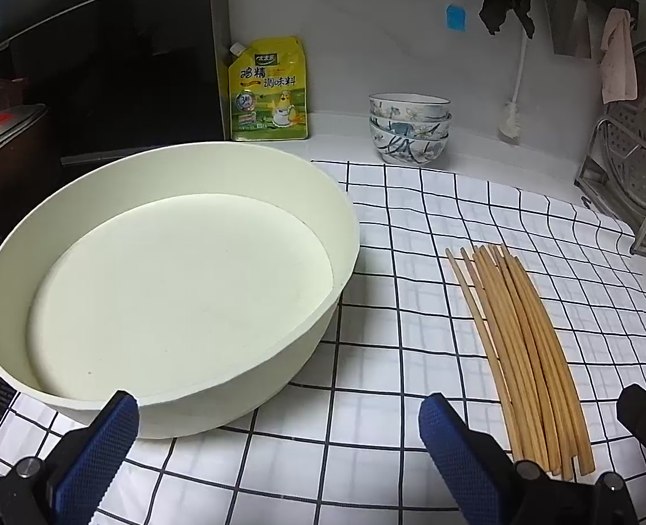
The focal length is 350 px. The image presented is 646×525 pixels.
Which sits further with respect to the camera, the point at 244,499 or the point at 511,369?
the point at 511,369

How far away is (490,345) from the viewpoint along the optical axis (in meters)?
0.255

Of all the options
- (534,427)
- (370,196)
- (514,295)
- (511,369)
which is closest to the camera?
(534,427)

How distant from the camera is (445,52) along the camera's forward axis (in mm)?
472

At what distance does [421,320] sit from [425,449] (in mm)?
109

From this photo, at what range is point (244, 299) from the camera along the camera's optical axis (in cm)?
24.8

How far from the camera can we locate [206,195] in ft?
1.157

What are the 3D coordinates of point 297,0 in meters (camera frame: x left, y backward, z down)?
(0.024, -0.439, -0.413)

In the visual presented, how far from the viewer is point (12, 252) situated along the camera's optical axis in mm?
208

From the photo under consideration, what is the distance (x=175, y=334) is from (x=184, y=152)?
202 millimetres

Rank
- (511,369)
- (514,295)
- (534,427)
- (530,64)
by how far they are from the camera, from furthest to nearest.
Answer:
(530,64)
(514,295)
(511,369)
(534,427)

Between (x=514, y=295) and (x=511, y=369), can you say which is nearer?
(x=511, y=369)

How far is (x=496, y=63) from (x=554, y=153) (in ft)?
0.684

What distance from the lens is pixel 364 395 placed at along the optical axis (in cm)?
21.8

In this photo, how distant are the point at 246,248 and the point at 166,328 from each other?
10.1 centimetres

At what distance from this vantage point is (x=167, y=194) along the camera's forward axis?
1.135 feet

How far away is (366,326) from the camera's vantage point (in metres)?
0.264

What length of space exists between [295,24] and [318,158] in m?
0.231

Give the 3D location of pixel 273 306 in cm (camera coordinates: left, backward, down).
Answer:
(3.5, -24.4, 3.1)

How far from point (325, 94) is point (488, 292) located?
41.2cm

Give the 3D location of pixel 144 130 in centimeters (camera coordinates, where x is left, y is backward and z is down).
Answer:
(28.9, -50.3, -23.0)

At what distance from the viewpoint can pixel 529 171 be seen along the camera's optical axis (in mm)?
560
